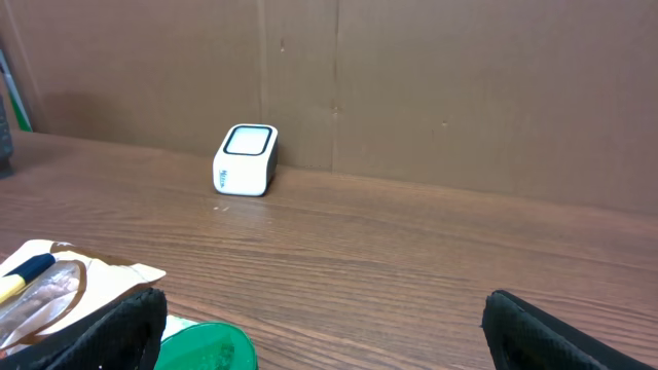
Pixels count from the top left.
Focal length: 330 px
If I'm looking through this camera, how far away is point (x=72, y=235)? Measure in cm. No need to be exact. Around 44 cm
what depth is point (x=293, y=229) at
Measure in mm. Around 465 mm
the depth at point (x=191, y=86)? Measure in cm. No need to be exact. Around 68 cm
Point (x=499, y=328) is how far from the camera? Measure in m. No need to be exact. Around 0.09 m
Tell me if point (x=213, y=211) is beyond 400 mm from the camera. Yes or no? Yes
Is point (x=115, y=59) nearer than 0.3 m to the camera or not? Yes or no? No
